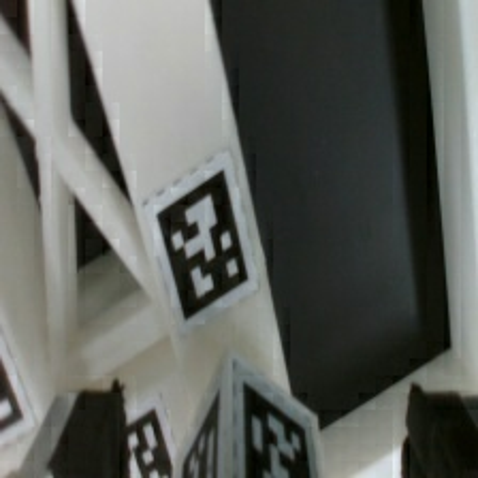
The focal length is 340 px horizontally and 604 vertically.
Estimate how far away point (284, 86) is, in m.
0.187
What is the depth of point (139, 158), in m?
0.091
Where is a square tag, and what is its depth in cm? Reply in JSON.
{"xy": [203, 248], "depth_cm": 9.7}
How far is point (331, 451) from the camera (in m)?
0.226
